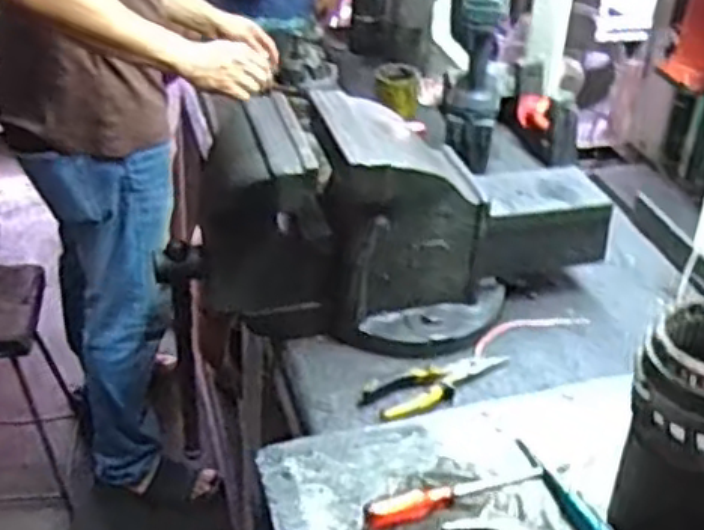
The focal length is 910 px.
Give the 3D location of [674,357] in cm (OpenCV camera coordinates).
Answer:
(26.1, 7.5, 72.9)

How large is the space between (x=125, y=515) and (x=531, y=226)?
116.6 cm

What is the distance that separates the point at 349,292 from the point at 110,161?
0.618 metres

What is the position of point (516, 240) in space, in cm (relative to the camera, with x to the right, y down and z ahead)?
(20.8, -3.1, 114.0)

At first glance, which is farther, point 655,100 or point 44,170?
point 655,100

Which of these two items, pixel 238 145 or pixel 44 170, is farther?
pixel 44 170

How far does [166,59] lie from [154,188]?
0.326 metres

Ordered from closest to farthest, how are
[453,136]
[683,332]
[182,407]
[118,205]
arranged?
[683,332] < [453,136] < [118,205] < [182,407]

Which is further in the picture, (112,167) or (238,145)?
(112,167)

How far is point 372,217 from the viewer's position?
3.383 ft

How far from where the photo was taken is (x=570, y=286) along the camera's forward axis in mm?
1259

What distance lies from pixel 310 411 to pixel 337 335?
111mm

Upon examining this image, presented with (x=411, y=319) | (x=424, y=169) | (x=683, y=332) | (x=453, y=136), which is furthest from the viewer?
(x=453, y=136)

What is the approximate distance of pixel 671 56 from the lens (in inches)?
63.92

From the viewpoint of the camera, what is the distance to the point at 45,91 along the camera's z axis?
1.441 metres

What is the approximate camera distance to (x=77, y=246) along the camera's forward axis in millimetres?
1720

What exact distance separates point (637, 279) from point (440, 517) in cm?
63.9

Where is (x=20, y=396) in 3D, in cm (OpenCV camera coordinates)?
(-72.6, 28.8, 199.7)

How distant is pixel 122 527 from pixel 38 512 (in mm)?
195

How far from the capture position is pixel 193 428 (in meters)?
1.982

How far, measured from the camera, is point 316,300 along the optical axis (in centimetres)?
112.0

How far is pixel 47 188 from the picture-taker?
62.36 inches

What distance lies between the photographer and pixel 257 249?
1.094 m
